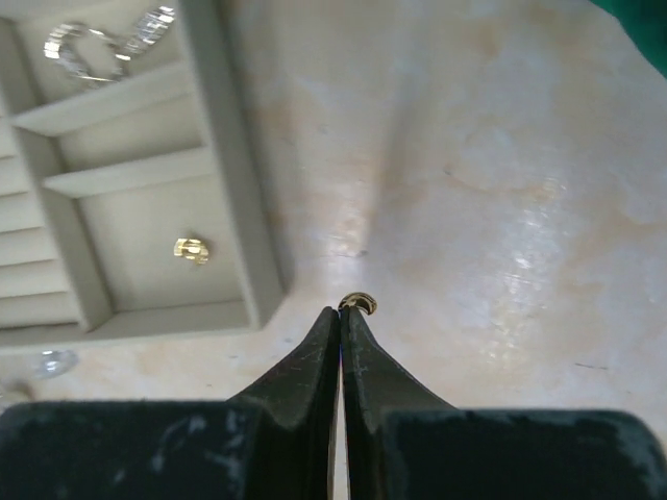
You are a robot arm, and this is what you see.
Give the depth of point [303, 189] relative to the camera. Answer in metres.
about 0.180 m

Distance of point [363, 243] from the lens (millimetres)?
about 182 mm

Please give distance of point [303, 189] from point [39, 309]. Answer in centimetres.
about 13.2 cm

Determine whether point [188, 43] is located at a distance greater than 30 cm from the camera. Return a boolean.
false

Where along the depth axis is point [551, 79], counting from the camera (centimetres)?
about 14.9 cm

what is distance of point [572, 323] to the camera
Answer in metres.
about 0.175 m

